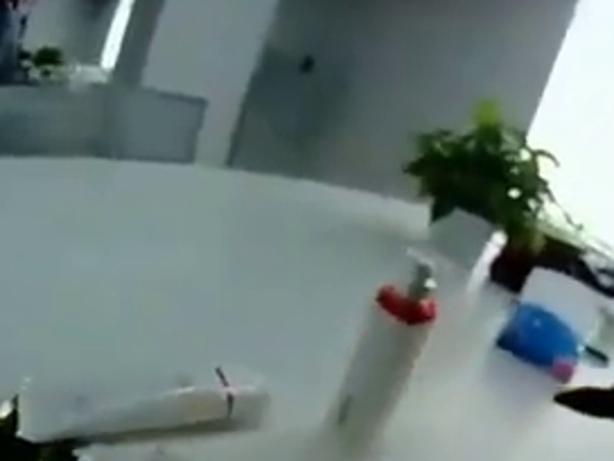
**Which is closer: point column 348, row 161, point column 567, row 68?**
Point column 567, row 68, it seems.

**distance camera point column 423, row 10
(in metres)**
Point column 423, row 10 sits about 2.70 m away.

**Looking at this photo, what's the depth of point column 50, row 3, in metres?**
About 4.82 m from the camera.

**Point column 445, row 349 is how far from the camera, in metres?**
I'd say 0.59 m.

**farther from camera: point column 172, row 116 or point column 260, row 179?**
Farther: point column 172, row 116

**Please compute the straight-line distance between point column 50, row 3 and point column 172, row 116. (in metres)**
Best guess: 4.55 m.

**dist point column 260, row 179 to point column 445, row 349, in metres?**
That's roughly 0.81 m.

